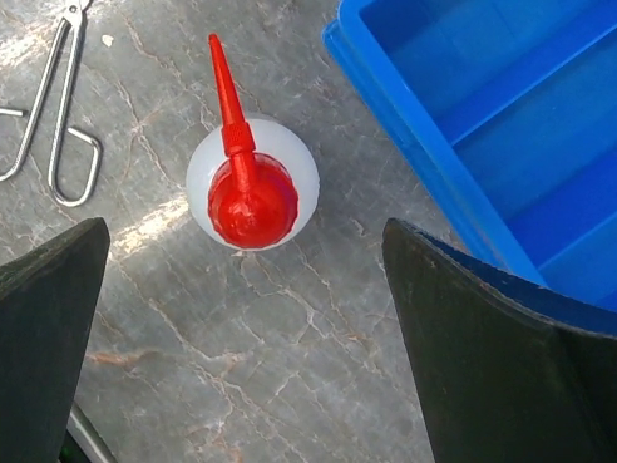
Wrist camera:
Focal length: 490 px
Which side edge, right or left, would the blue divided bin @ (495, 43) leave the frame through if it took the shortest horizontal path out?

right

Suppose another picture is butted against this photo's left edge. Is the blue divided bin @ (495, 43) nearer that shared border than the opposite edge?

no

